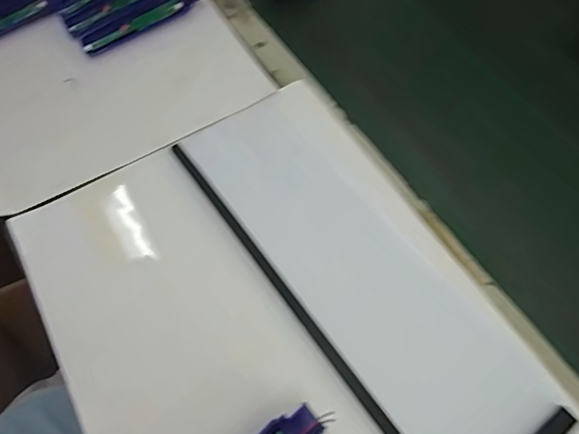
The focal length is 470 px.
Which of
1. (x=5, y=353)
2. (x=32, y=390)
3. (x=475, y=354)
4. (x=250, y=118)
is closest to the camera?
(x=475, y=354)

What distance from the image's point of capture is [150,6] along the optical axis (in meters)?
0.58

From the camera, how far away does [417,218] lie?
0.52 m

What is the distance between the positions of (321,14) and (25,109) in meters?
0.47

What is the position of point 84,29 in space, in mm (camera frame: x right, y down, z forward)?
(-271, -247, 564)

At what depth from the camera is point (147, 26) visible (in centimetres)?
58.0

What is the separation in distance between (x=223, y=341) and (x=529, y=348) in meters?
0.29

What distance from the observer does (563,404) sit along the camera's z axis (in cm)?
44.9

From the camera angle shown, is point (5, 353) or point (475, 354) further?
point (5, 353)

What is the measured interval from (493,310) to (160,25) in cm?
50.3

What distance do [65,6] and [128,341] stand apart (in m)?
0.44

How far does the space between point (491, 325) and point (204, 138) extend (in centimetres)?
34.0

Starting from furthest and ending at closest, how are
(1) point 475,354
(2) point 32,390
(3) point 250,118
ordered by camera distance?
(2) point 32,390, (3) point 250,118, (1) point 475,354

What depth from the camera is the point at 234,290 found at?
53.6 cm

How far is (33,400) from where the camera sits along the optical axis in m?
0.60

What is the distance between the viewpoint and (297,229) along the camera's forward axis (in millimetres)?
541

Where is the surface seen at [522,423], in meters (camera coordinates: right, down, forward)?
(0.188, 0.166, 0.445)

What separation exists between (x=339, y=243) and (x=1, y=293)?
0.58 meters

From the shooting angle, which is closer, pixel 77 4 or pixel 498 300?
pixel 498 300

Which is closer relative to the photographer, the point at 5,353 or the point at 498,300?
the point at 498,300

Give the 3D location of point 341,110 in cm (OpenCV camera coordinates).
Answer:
(5.9, -12.7, 55.7)

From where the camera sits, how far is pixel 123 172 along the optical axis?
0.50 m

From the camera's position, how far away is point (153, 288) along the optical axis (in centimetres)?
49.9
